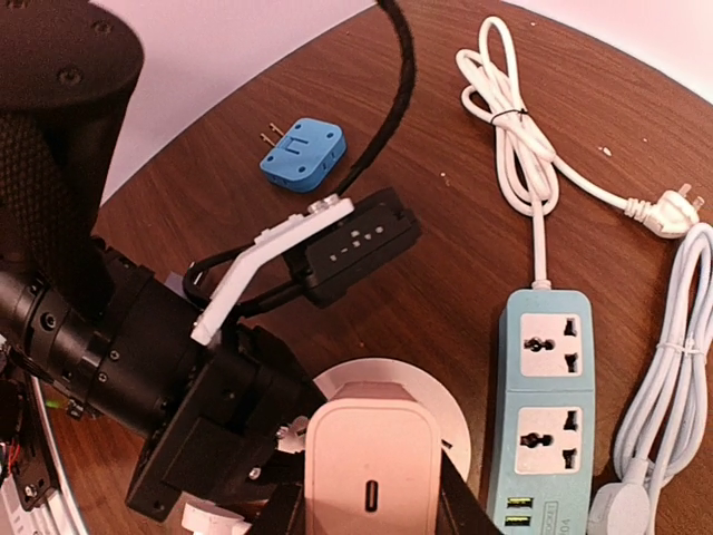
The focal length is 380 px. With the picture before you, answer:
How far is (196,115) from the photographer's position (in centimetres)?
40.7

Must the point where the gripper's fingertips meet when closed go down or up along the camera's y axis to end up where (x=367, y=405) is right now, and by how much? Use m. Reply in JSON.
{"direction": "up", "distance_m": 0.026}

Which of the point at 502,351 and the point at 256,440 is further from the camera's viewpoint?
the point at 502,351

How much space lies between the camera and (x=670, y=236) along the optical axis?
202 mm

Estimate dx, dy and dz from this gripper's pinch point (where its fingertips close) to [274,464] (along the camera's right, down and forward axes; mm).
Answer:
(-39, 30, 52)

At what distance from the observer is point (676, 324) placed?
6.52 inches

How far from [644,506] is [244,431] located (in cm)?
19.3

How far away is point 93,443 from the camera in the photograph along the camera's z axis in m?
0.24

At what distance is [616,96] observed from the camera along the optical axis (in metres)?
0.28

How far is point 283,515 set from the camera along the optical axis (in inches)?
2.41

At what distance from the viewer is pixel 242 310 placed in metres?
0.14

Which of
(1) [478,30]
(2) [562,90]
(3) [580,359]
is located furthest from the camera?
(1) [478,30]

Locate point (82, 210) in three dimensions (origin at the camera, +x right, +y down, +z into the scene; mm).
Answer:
(-71, -14, 77)

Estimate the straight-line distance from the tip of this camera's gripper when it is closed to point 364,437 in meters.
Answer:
0.03

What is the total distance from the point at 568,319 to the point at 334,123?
256 millimetres

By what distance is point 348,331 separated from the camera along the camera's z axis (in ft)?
0.78

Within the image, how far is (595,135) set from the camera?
0.867 feet

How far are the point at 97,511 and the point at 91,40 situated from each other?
327mm

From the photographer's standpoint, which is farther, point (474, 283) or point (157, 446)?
point (474, 283)

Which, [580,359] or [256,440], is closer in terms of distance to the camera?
[256,440]

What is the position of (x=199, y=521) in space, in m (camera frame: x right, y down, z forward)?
(-0.092, 0.144, 0.166)

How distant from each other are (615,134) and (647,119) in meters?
0.05

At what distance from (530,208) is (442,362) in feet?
0.39

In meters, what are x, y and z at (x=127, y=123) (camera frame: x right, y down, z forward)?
(-0.267, -0.162, 0.353)

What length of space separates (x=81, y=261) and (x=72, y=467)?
28.2 centimetres

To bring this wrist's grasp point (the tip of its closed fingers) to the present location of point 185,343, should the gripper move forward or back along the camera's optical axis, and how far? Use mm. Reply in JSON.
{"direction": "forward", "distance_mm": 24}

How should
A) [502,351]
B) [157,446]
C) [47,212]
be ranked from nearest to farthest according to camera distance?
1. [47,212]
2. [157,446]
3. [502,351]
